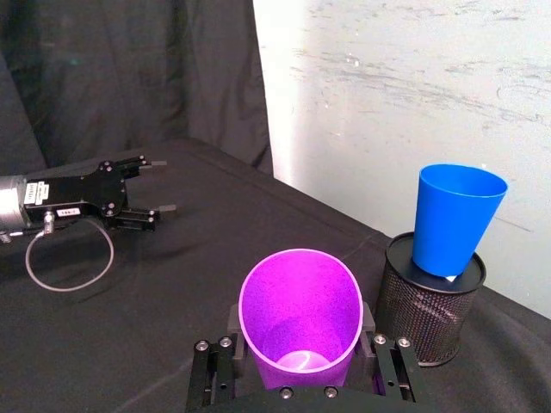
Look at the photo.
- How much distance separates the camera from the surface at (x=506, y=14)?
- about 0.519 m
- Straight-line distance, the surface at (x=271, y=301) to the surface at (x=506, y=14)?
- about 0.609 m
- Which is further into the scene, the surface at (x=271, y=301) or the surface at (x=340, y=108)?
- the surface at (x=340, y=108)
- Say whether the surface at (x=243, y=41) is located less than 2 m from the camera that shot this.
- yes
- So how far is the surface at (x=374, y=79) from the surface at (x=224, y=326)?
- about 0.620 m
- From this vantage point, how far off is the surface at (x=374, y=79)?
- about 0.742 m
